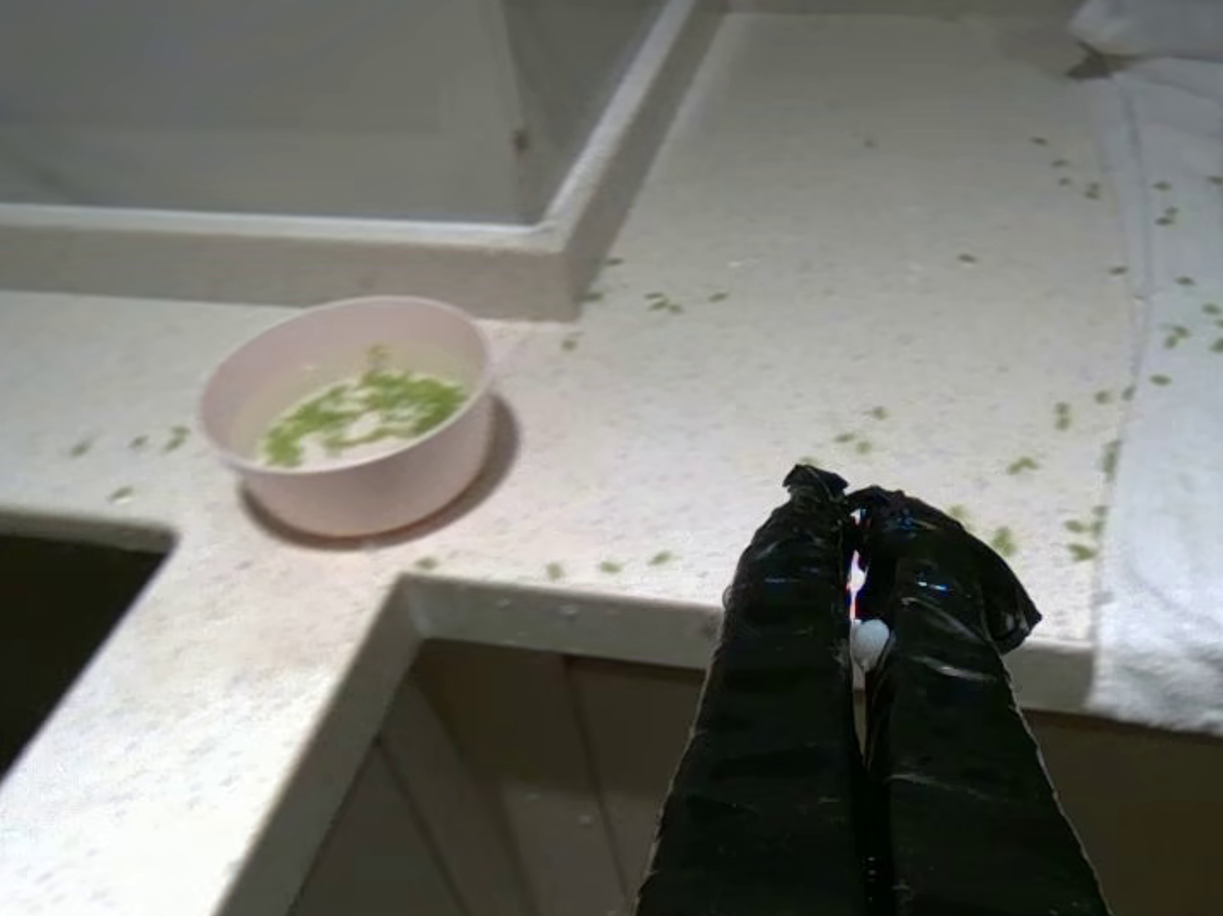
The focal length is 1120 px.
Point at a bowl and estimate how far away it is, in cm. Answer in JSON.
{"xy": [338, 498], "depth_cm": 42.8}
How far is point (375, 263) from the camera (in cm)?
55.0
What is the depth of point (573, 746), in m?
0.535
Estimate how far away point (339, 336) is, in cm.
49.5
